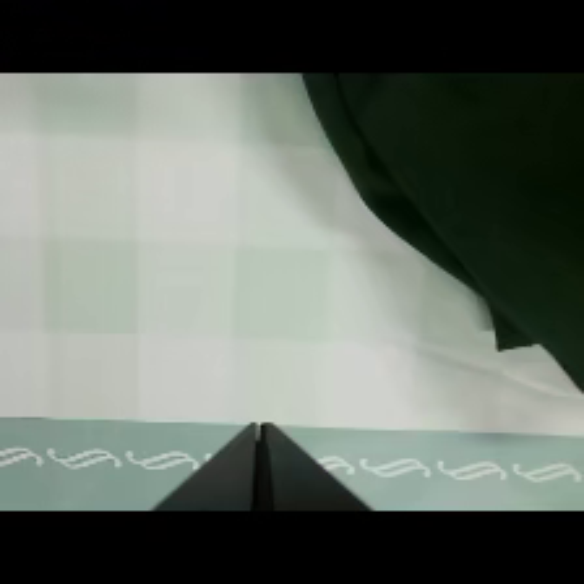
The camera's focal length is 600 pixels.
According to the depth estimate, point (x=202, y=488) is 14.1 cm from the camera.
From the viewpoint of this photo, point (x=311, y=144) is 25.6 cm away.
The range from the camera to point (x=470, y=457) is 29.8 cm.
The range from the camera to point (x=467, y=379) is 28.6 cm.
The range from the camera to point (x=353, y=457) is 29.6 cm.
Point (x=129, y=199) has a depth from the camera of 25.9 cm.
